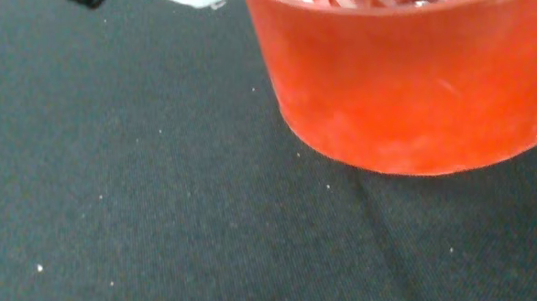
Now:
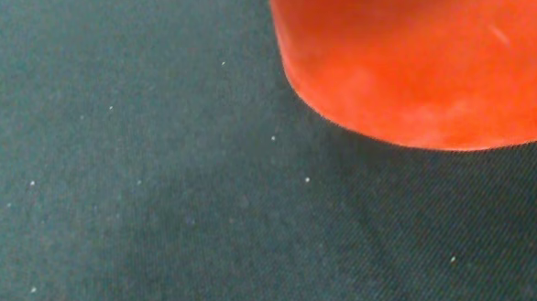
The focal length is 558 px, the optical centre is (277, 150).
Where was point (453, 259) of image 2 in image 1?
[451, 250]
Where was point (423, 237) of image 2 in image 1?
[428, 233]
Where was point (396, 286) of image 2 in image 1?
[406, 273]
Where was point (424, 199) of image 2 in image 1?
[428, 202]
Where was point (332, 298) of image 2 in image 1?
[354, 284]
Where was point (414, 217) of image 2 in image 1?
[420, 216]
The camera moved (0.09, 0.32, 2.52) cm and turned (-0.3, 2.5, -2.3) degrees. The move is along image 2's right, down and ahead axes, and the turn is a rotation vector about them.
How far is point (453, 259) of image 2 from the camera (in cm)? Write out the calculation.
Same point in image 1: (451, 250)
Lens distortion: small
Corrected for the turn = (451, 250) rotated by (0.3, -2.5, 2.3) degrees = (420, 252)
Parallax in x = 420 - 453 = -33 px
Pixels from centre = 420 - 277 = 143 px
Depth = (focal length * move right - pixels from centre * move ahead) / parallax = (558 * 0.09 - 143 * 2.52) / (-33) = (50.22 - 360.36) / (-33) = -310.14 / (-33) = 9.4 cm
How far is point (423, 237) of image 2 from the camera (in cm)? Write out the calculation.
Same point in image 1: (428, 233)
Lens distortion: small
Corrected for the turn = (428, 233) rotated by (0.3, -2.5, 2.3) degrees = (399, 235)
Parallax in x = 399 - 423 = -24 px
Pixels from centre = 399 - 277 = 122 px
Depth = (focal length * move right - pixels from centre * move ahead) / parallax = (558 * 0.09 - 122 * 2.52) / (-24) = (50.22 - 307.44) / (-24) = -257.22 / (-24) = 10.7 cm
